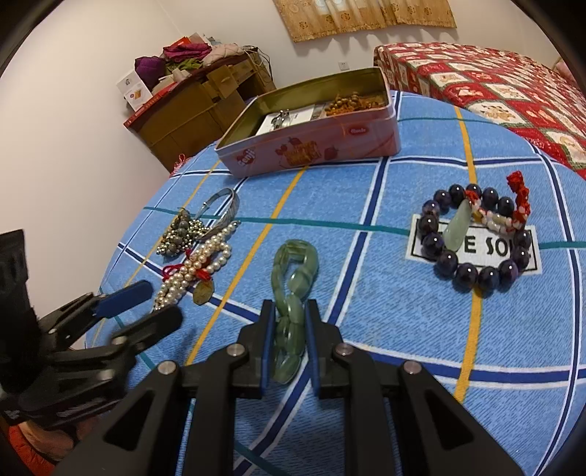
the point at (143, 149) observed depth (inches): 43.4
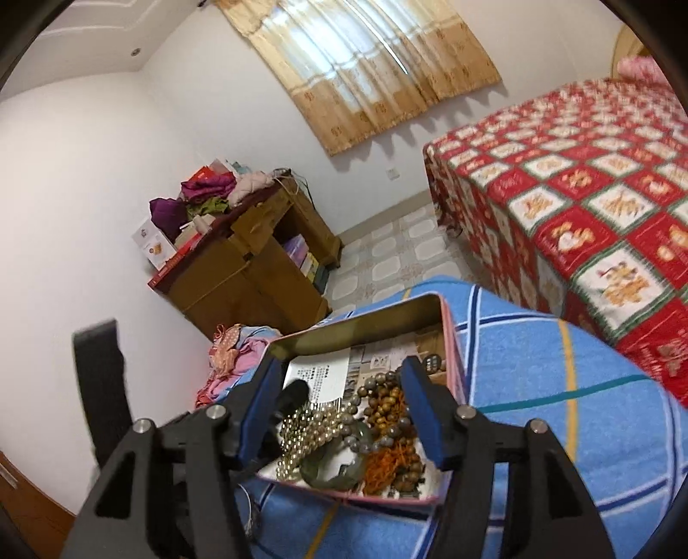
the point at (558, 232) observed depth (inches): 8.8
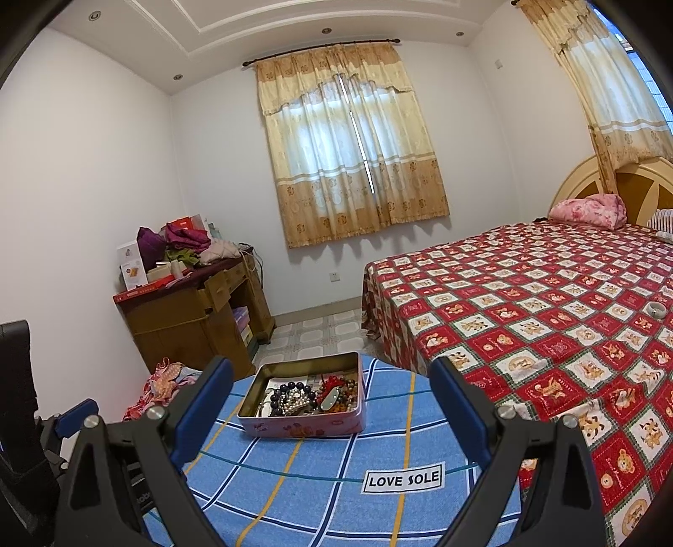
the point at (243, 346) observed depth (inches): 60.6
